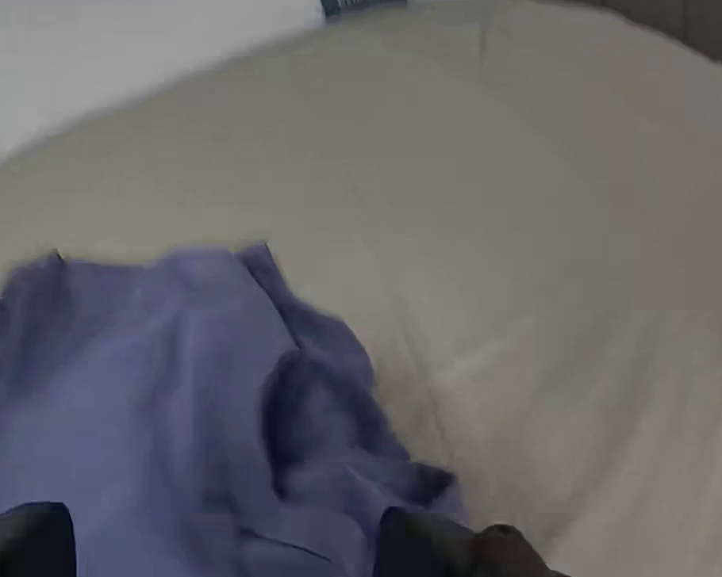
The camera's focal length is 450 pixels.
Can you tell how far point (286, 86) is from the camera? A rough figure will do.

546 millimeters.

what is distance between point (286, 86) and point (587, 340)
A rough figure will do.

477 millimeters.

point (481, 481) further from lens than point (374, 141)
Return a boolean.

False

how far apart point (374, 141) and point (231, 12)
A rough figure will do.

558 millimeters.

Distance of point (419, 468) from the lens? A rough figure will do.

188 millimeters.

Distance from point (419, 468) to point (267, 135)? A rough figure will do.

375 millimeters.

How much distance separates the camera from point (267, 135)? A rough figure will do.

451 millimeters.

